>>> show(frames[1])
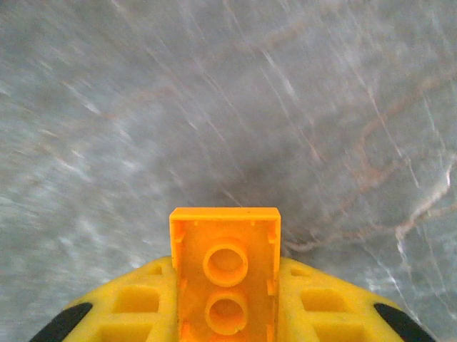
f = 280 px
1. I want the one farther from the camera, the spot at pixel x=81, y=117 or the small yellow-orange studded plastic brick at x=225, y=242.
spot at pixel x=81, y=117
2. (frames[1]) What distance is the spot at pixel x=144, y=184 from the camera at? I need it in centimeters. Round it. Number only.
13
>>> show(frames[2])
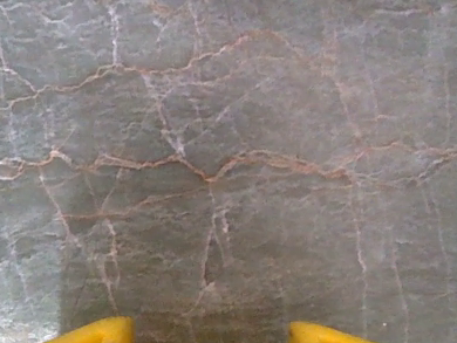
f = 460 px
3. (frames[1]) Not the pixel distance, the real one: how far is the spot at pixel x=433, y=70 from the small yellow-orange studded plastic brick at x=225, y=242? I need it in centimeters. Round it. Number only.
11
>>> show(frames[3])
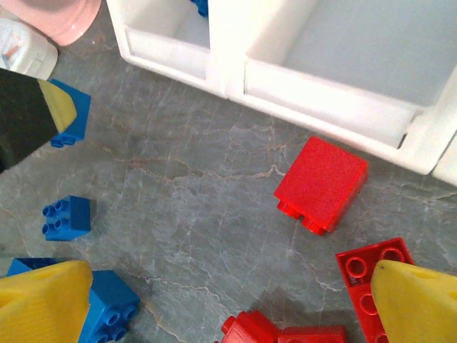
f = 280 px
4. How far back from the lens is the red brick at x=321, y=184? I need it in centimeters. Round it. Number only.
14
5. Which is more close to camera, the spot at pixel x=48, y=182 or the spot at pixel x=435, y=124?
spot at pixel x=435, y=124
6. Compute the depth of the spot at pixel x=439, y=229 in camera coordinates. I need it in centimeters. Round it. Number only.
14
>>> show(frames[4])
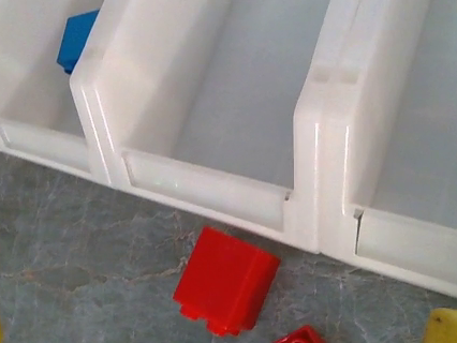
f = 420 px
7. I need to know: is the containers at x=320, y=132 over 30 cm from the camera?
No.
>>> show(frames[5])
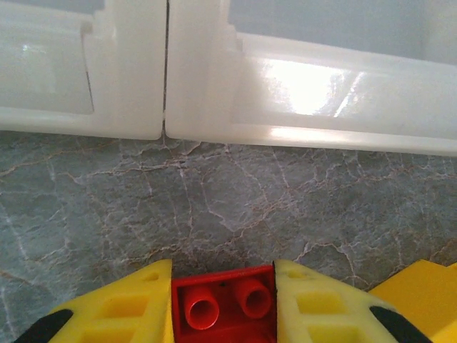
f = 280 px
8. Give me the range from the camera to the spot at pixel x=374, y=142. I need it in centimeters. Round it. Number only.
8
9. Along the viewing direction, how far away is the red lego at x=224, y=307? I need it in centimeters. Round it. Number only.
8
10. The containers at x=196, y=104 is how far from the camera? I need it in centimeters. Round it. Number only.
6
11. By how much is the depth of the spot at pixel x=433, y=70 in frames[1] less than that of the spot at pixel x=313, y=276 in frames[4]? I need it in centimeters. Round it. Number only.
9
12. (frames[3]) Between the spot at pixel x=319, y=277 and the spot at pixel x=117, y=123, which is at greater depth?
spot at pixel x=117, y=123
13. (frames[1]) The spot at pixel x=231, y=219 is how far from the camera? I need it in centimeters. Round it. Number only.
8
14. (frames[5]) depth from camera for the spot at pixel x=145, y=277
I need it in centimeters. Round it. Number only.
8
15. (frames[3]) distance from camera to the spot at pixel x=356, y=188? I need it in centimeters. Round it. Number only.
14
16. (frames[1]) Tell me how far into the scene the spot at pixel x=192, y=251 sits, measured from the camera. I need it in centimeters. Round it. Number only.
8
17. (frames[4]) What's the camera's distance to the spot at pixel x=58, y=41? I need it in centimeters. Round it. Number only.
31
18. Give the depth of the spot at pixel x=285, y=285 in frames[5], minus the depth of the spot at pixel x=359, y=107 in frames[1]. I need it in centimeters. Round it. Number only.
-4
